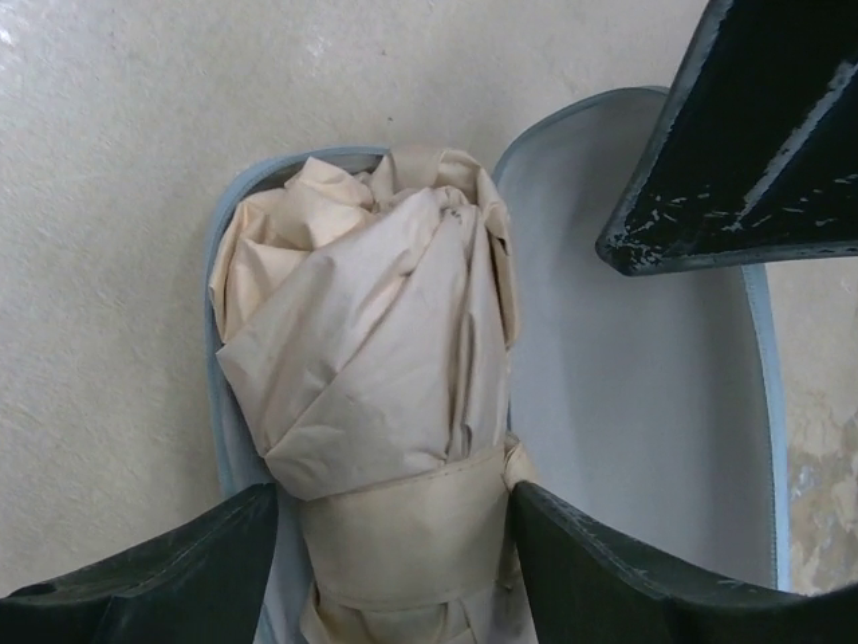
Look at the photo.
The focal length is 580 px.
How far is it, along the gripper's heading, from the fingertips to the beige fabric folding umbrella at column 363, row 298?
0.8 cm along the approach axis.
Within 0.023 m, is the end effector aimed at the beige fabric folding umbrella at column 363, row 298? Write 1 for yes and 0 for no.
0
